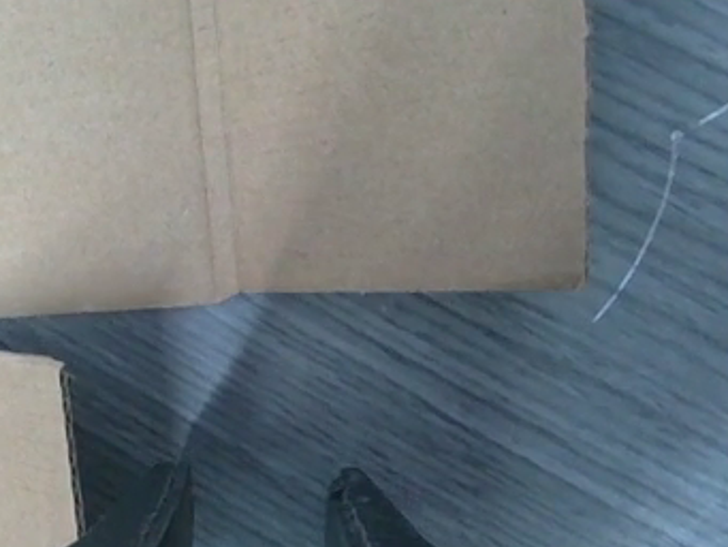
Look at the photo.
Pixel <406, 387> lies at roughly 0.143 m from the camera.
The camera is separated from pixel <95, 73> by 0.147 m.
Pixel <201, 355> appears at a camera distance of 0.147 m.
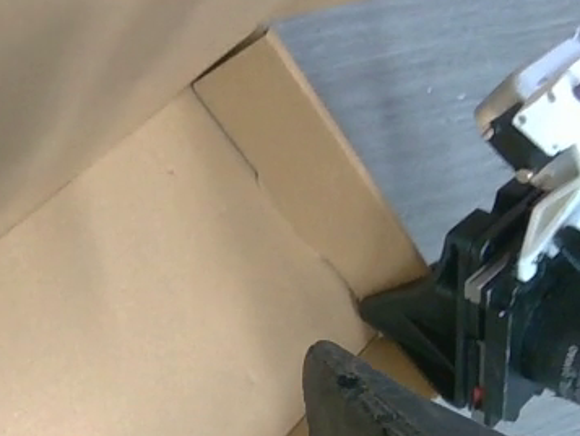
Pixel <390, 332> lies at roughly 0.380 m from the camera.
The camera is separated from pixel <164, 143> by 0.357 m.
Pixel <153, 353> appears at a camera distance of 0.357 m.
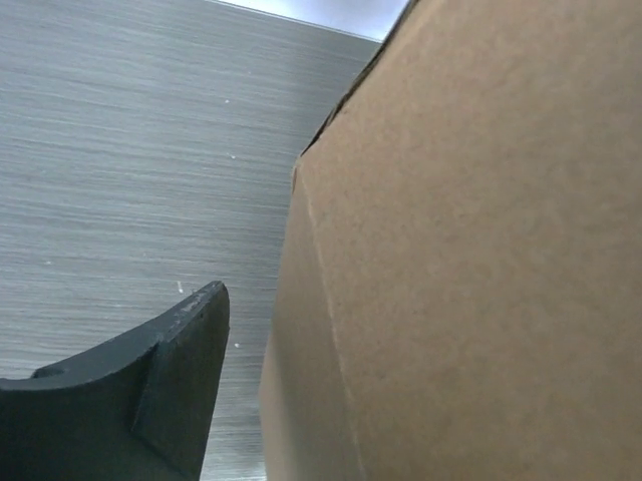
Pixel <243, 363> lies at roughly 0.345 m from the camera.
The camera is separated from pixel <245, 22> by 0.525 m.
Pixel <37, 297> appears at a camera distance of 0.322 m.
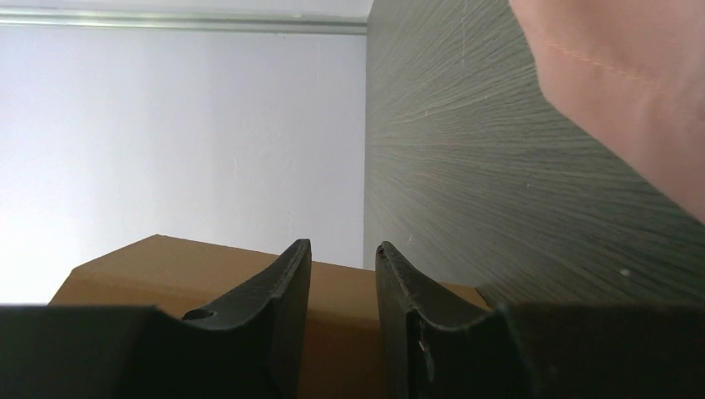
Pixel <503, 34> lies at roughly 0.165 m from the camera.
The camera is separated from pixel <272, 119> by 0.809 m.
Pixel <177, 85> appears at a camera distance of 0.781 m.
